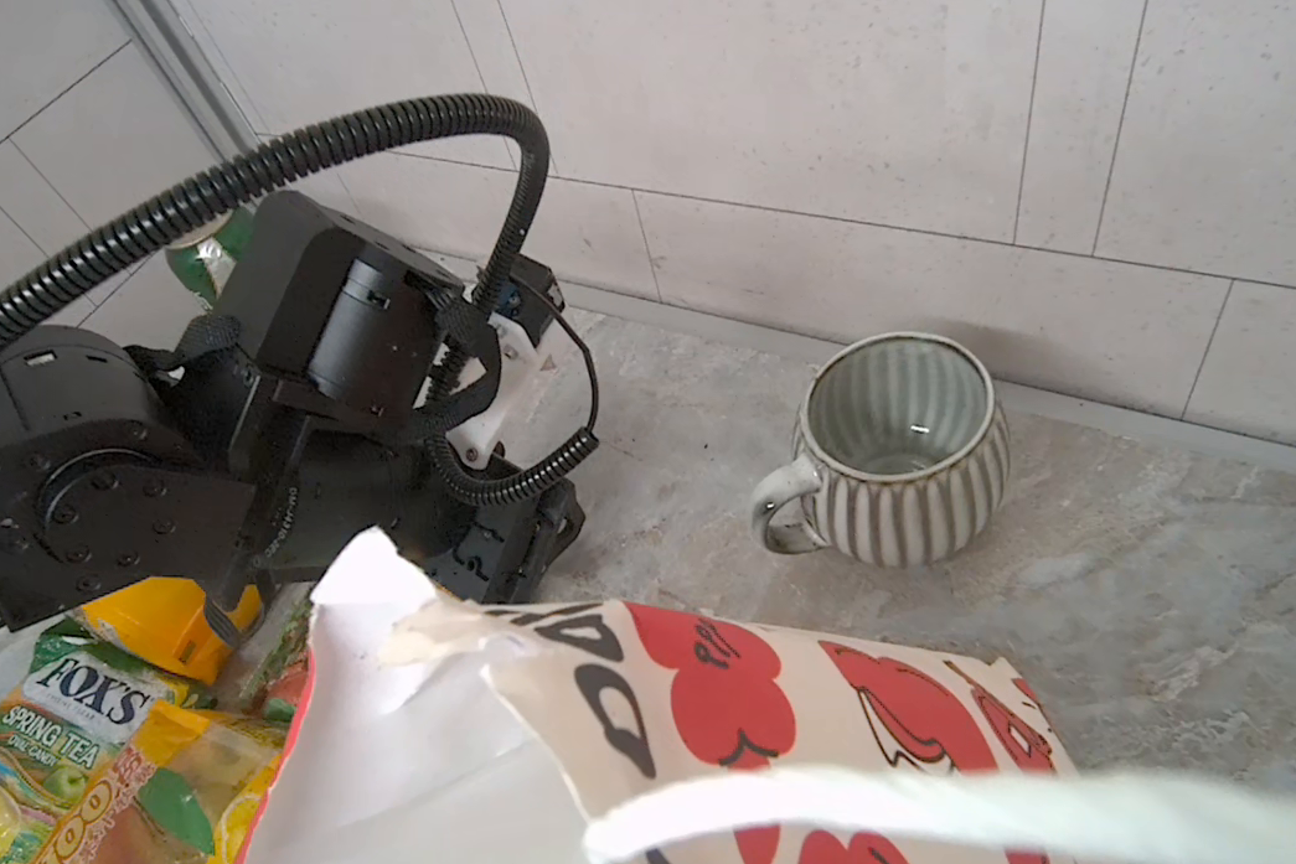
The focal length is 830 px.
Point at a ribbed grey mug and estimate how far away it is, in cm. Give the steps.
Location: (891, 485)
Edges: (870, 563), (900, 333)
Apparent size = sqrt((900 - 870)^2 + (563 - 333)^2) = 232 px
Real size: about 10.9 cm
Depth = focal length * real size / apparent size = 830 * 10.9 / 232 = 39.0 cm
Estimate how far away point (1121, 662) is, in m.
0.374
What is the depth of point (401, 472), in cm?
36.1
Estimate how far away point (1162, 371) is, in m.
0.441
